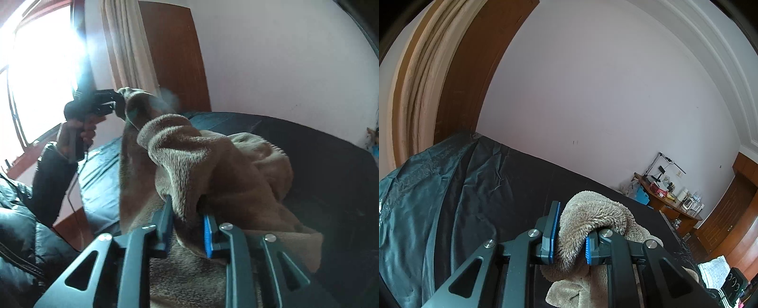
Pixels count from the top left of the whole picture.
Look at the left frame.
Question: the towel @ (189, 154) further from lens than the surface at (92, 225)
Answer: nope

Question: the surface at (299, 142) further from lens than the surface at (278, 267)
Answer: yep

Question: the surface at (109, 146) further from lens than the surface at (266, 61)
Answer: nope

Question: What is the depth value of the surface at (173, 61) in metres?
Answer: 1.318

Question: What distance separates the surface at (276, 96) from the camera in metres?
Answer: 1.206

